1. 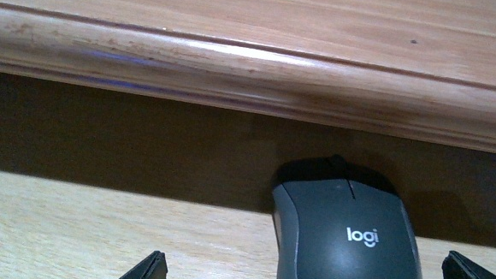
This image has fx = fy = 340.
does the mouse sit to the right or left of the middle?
right
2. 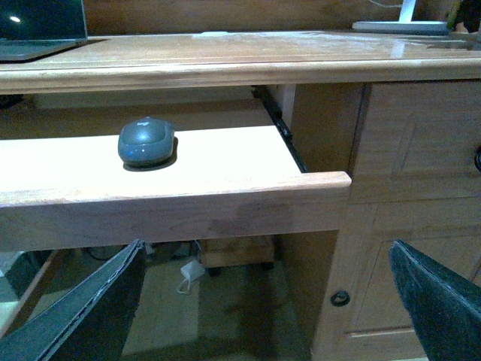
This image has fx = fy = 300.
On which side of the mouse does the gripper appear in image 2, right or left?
right
